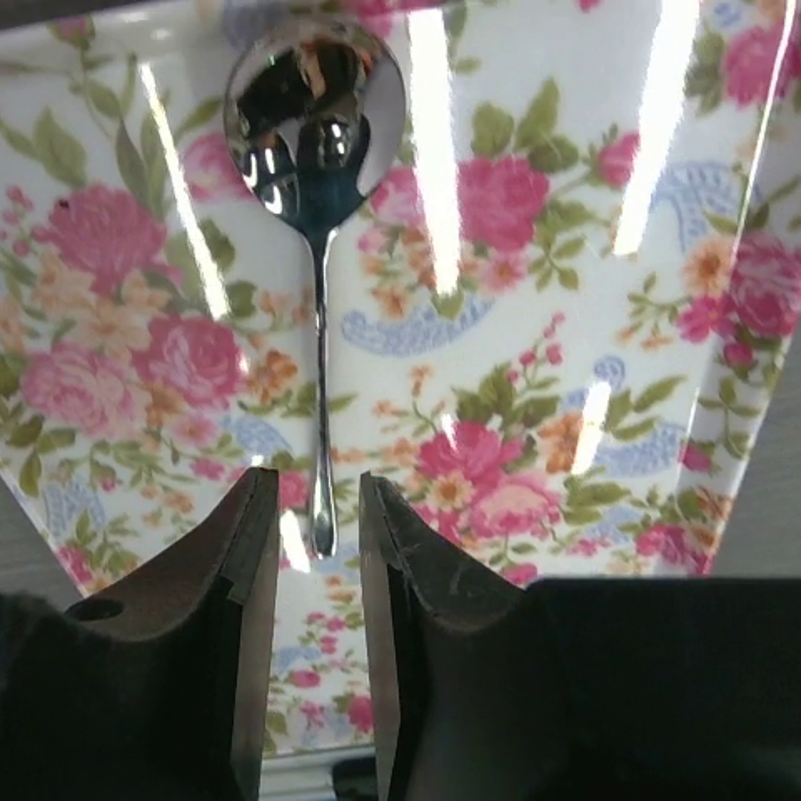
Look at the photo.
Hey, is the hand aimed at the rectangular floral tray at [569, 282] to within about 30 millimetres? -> no
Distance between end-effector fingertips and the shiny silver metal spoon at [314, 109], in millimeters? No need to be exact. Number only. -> 78
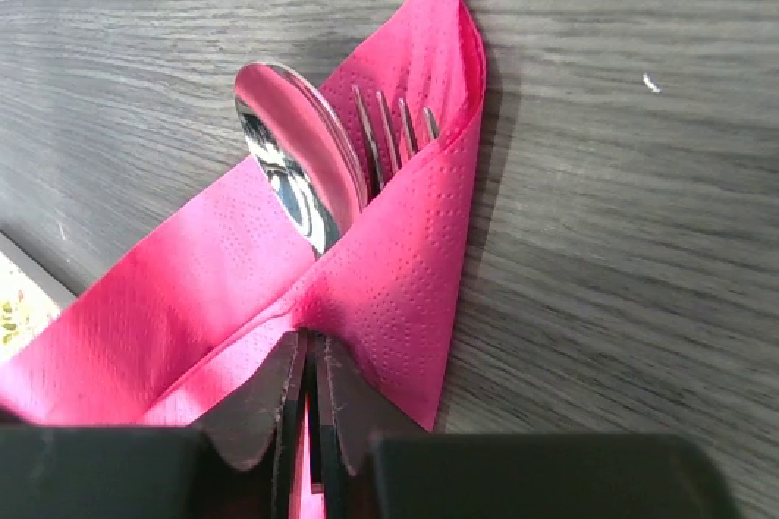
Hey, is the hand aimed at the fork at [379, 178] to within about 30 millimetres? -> no
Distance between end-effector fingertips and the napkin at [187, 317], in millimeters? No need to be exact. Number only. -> 45
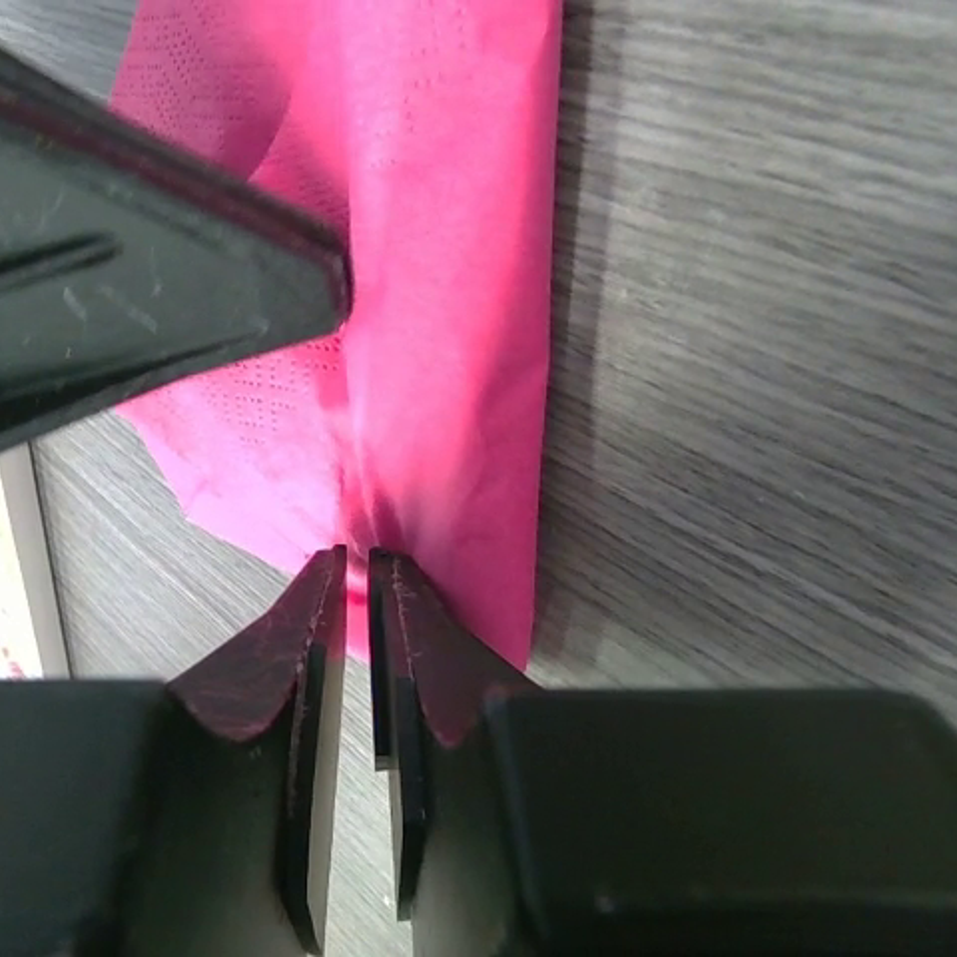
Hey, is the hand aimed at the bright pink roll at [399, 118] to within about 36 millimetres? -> no
